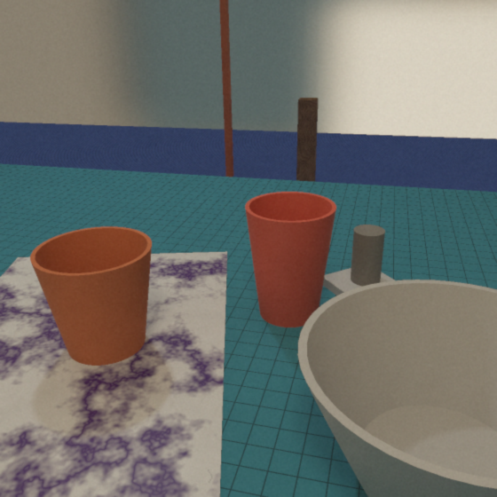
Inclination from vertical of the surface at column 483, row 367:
24 degrees
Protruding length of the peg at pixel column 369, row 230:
4.8 cm
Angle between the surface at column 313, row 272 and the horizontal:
83 degrees
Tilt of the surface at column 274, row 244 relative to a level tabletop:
84 degrees
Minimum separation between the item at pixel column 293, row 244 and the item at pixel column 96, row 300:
7.3 cm
